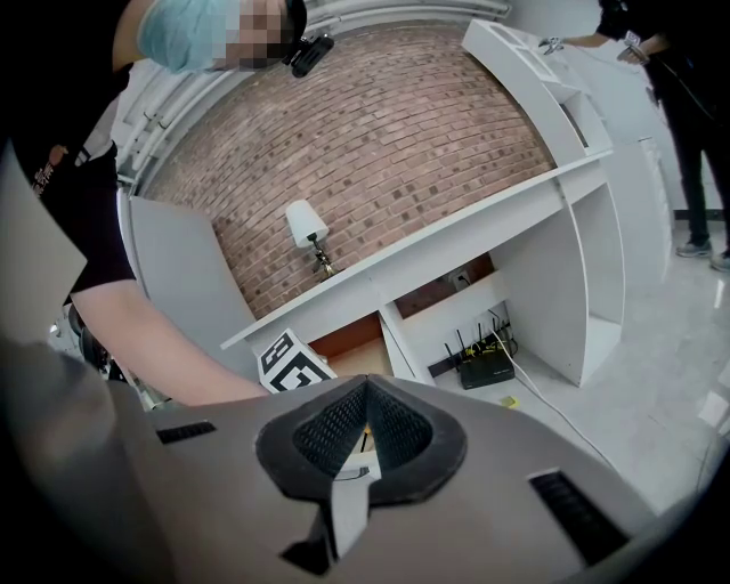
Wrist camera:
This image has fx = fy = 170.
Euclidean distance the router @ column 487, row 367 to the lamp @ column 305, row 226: 106.5 cm
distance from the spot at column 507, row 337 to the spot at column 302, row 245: 115.1 cm
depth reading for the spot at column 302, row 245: 75.2 cm
